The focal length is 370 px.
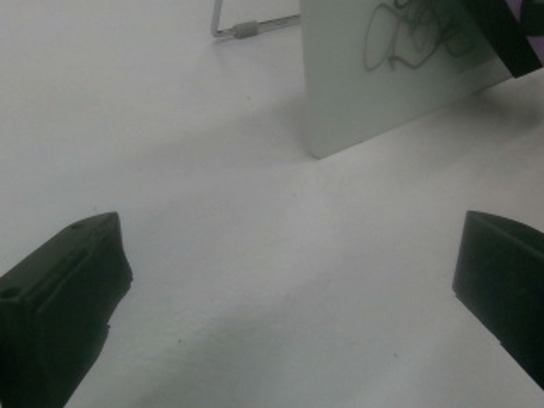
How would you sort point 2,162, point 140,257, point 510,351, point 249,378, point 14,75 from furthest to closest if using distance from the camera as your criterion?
point 14,75 → point 2,162 → point 140,257 → point 249,378 → point 510,351

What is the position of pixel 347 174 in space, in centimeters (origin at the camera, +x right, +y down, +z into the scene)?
(4.0, -1.6, 20.1)

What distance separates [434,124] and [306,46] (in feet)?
0.364

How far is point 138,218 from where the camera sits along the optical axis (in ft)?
0.549

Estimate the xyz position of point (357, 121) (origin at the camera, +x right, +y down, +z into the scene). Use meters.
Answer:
(0.048, -0.046, 0.210)

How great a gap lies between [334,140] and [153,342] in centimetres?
13.7

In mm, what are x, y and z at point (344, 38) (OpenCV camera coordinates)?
(35, -82, 183)

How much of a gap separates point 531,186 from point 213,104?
0.619 feet

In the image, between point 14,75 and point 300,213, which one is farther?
point 14,75

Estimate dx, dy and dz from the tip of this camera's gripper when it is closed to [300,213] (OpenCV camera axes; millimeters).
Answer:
(10, -3, 67)

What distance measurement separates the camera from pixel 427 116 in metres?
0.244

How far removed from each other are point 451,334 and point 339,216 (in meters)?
0.068

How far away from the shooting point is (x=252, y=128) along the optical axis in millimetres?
216

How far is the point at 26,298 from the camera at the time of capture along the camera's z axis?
0.183 ft

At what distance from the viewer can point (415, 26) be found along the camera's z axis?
20.8 centimetres

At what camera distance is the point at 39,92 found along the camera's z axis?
21.6cm

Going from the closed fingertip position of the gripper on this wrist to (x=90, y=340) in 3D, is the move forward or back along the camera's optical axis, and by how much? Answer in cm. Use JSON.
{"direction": "back", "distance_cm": 4.1}

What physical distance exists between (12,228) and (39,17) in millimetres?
202

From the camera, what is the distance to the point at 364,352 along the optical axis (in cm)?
14.1

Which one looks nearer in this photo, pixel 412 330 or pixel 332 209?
pixel 412 330

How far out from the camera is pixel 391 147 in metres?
0.220

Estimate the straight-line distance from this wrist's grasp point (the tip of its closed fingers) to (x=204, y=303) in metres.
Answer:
0.054

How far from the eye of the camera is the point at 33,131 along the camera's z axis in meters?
0.194

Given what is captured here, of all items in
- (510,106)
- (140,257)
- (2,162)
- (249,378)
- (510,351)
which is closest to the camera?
(510,351)

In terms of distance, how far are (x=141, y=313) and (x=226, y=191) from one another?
7.1 cm

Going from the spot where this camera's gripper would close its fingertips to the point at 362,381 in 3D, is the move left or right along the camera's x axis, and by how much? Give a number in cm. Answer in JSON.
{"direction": "right", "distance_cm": 2.9}

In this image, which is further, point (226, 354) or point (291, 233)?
point (291, 233)
